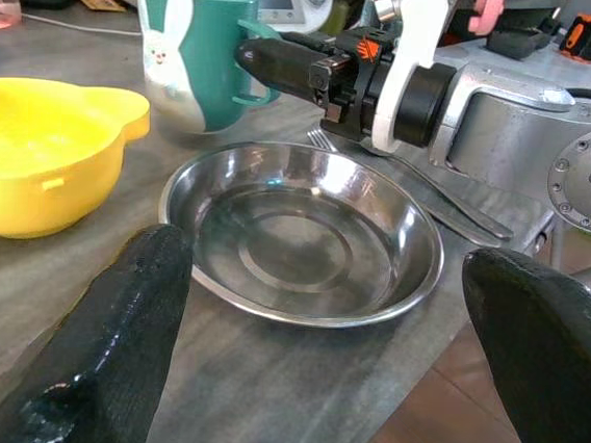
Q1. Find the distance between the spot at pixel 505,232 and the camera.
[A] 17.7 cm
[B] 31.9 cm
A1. B

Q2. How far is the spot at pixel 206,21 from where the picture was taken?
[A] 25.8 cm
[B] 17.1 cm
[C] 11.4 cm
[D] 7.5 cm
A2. A

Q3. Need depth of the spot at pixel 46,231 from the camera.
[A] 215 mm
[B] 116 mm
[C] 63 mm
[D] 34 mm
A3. A

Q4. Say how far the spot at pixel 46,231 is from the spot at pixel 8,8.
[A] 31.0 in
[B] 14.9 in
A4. B

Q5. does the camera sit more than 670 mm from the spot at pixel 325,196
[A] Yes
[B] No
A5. B

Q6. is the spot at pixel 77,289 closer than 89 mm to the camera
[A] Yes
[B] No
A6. B

